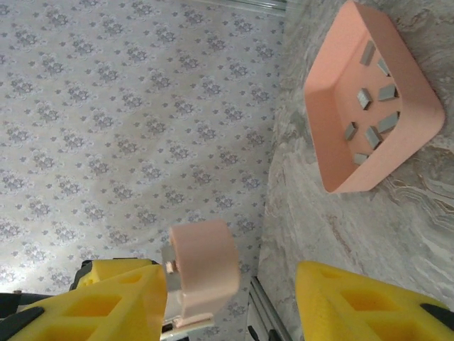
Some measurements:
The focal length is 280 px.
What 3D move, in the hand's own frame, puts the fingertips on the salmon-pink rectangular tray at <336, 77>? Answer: 14.7 centimeters right, 2.7 centimeters up and 32.2 centimeters forward
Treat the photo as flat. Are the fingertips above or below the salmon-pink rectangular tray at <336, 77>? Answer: below
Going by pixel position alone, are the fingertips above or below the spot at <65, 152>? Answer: below
